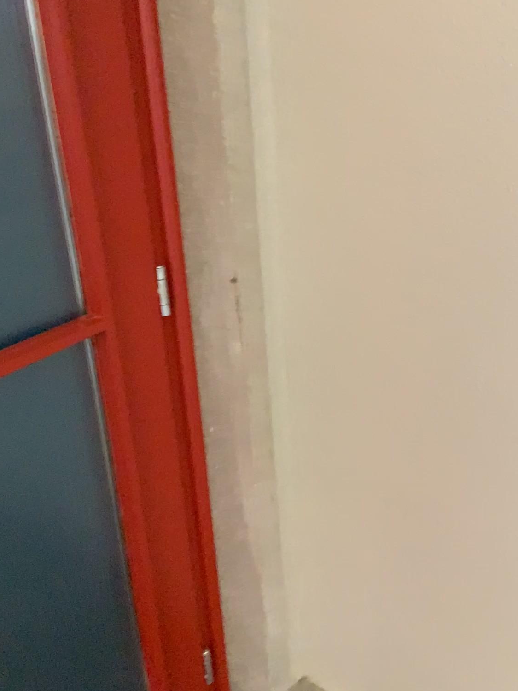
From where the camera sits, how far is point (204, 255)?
1222 millimetres

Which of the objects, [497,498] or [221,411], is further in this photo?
[221,411]

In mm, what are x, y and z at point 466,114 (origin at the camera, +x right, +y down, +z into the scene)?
(288, -320, 1025)

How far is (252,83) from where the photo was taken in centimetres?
119

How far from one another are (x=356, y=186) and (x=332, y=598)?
2.92ft

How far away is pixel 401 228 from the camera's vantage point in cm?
116

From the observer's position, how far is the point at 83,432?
1227mm

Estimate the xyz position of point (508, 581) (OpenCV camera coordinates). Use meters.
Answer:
(0.42, 0.39, 1.27)

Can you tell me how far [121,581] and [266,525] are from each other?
354 mm

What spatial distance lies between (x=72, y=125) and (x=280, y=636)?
4.06 ft

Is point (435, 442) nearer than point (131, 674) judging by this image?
Yes

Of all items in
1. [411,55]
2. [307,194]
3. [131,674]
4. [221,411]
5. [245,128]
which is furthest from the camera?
[131,674]

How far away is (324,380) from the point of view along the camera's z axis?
138 cm

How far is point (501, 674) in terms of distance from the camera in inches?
53.6

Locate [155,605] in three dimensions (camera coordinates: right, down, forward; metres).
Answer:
(-0.20, 0.50, 1.44)

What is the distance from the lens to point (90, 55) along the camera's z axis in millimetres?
1024

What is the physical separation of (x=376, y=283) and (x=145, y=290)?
15.1 inches

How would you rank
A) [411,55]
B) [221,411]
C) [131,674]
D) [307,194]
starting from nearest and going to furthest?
[411,55]
[307,194]
[221,411]
[131,674]

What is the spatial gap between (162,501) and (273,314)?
41 cm

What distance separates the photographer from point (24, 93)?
1.01 metres

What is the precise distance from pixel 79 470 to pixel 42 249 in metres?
0.38

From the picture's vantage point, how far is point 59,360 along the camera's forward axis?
1163 millimetres
